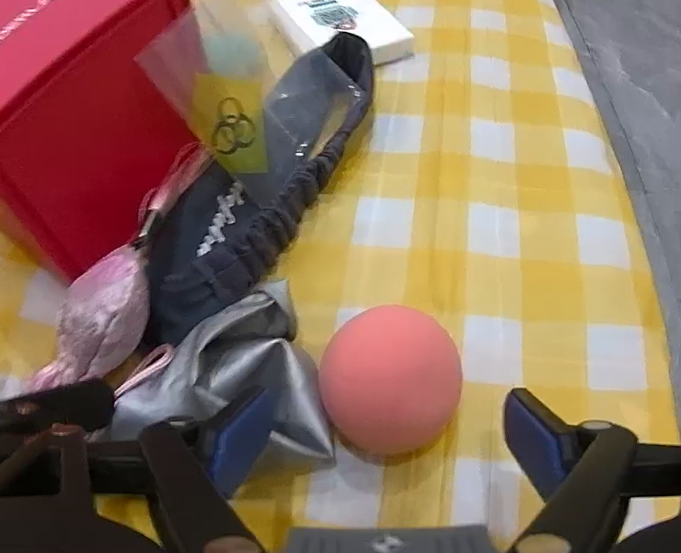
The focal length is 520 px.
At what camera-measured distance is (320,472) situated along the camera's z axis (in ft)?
0.65

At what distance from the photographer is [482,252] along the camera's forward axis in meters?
0.24

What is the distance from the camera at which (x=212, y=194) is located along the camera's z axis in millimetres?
257

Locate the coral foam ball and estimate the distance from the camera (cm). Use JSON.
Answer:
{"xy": [390, 379], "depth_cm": 17.2}

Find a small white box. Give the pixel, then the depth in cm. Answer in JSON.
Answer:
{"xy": [341, 18], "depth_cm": 33.0}

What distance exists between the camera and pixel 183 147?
0.847 feet

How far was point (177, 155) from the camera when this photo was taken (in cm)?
25.7

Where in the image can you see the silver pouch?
(242, 375)

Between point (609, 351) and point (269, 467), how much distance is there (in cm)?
14.9

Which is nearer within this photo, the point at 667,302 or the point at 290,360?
the point at 290,360

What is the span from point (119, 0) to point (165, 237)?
0.359ft

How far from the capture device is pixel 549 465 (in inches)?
3.91

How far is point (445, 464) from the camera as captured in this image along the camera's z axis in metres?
0.19

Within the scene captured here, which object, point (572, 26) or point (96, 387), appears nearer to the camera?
point (96, 387)

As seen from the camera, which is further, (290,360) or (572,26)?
(572,26)

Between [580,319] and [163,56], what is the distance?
0.22 meters

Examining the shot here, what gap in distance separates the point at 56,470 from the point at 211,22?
20.7 centimetres

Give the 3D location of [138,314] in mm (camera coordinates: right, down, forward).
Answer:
(-79, 15, 198)

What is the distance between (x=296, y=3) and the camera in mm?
348

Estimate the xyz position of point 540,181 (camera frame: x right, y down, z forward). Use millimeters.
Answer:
(104, -50, 260)
